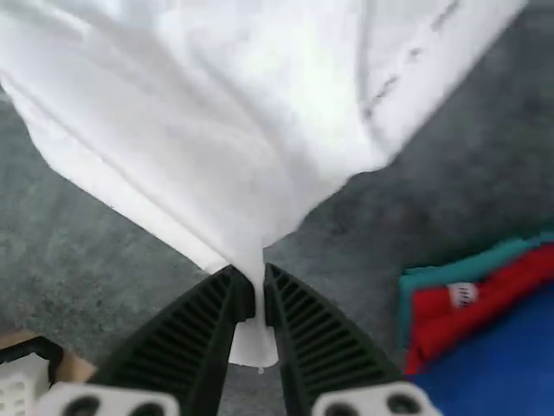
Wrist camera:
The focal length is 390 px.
Depth of the teal shirt seen at (x=437, y=274) from the viewer? Answer in mm. Leave out the unit.
Answer: 191
Pick the nearer of the red shirt seen at (x=486, y=311) and pixel (x=33, y=14).
Answer: pixel (x=33, y=14)
Let me know the depth of the blue shirt seen at (x=511, y=373). Answer in mm. Leave out the unit.
Answer: 156
What's the 3D distance the teal shirt seen at (x=437, y=274) to the red shirt seen at (x=486, y=311)? Answer in mm. Leave out the unit.
Answer: 28
Give me the range from the camera to pixel (x=18, y=325). Answer in mm. Leave out the unit.
Answer: 197
